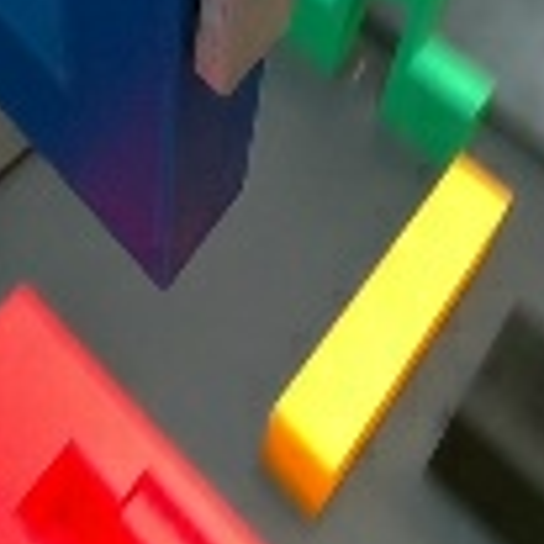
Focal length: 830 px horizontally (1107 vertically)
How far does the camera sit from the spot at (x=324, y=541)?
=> roughly 445 mm
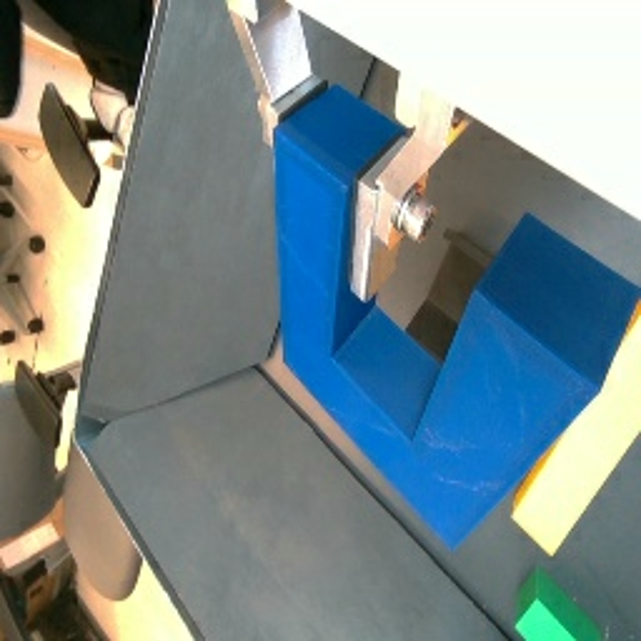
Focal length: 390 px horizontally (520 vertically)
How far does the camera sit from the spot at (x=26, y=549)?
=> roughly 2375 mm
